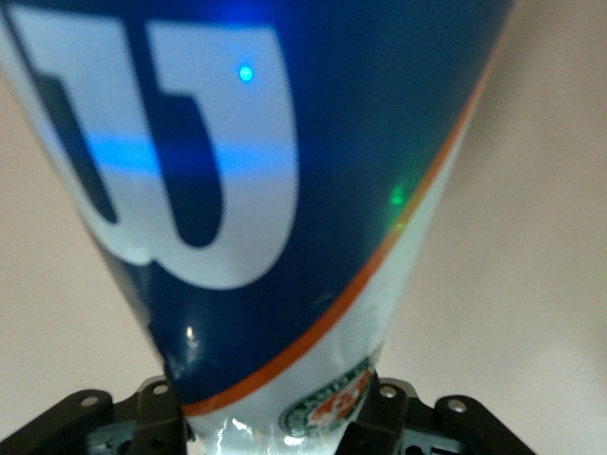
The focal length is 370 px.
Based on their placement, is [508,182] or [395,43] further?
[508,182]

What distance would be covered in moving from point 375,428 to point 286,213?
6.1 cm

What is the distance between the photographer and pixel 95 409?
0.336 ft

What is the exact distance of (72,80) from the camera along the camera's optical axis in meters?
0.06

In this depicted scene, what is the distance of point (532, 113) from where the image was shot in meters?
0.14

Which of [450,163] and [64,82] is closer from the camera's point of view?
[64,82]

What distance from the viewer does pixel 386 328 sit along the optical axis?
0.22m

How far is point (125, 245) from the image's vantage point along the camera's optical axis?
3.03 inches

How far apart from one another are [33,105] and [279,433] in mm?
84

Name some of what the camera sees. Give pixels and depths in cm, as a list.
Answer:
- tennis ball can (255, 190): 6.3 cm

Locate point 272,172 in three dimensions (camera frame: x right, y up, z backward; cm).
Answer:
(-0.6, 1.0, -6.3)

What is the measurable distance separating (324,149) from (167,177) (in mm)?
28

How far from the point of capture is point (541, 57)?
0.13 m

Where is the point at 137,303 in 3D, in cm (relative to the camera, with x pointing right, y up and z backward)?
(-3.8, -1.6, -8.3)

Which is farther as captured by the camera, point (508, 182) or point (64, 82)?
point (508, 182)

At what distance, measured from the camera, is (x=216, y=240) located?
0.219 ft

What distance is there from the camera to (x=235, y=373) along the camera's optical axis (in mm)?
74

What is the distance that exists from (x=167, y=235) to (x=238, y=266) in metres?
0.01
